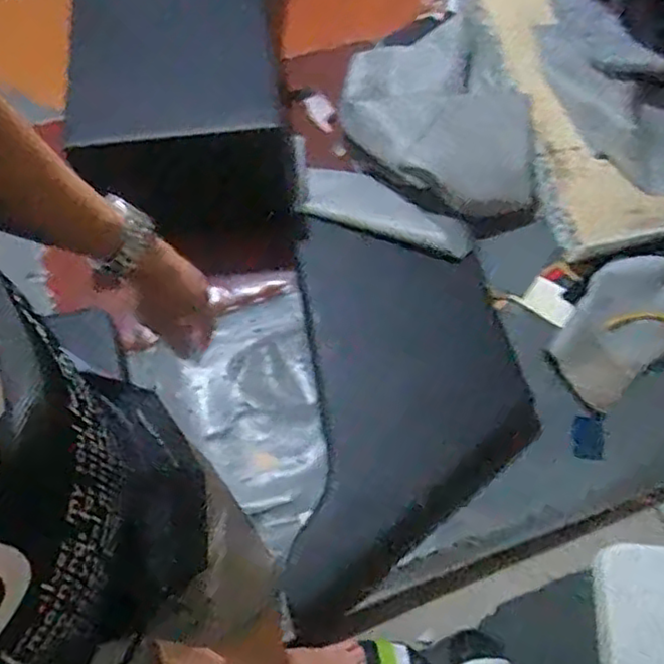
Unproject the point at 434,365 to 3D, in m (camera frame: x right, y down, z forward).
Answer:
(0.202, 0.067, 1.353)

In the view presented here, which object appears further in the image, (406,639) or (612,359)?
(612,359)

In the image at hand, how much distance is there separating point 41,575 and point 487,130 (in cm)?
133.9

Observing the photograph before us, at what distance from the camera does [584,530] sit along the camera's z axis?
1239mm

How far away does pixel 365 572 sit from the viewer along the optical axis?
1.180m

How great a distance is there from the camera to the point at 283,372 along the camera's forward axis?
131.2 centimetres

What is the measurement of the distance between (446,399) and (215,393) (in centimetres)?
44.5

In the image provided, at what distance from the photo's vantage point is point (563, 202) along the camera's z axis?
141.1 cm

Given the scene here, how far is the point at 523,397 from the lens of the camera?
4.417 ft

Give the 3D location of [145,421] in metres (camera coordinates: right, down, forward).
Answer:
(-0.145, 0.069, 0.529)

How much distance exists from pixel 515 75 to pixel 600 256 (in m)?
0.432

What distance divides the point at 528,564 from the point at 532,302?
52.3cm

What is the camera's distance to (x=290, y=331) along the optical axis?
1348mm

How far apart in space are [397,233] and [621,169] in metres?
0.510

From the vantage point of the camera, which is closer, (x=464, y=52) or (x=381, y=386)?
(x=381, y=386)

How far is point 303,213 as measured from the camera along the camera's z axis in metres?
1.423

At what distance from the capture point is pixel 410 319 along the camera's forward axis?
1.368 metres

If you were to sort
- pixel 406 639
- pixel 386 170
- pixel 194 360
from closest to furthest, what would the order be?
pixel 406 639 < pixel 194 360 < pixel 386 170

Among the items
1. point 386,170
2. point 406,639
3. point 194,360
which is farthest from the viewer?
point 386,170

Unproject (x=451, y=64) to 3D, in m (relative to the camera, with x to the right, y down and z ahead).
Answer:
(0.264, -0.591, 1.512)

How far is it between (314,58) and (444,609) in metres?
1.283

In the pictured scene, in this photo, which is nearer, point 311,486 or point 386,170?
point 311,486

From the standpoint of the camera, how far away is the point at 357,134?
1453mm
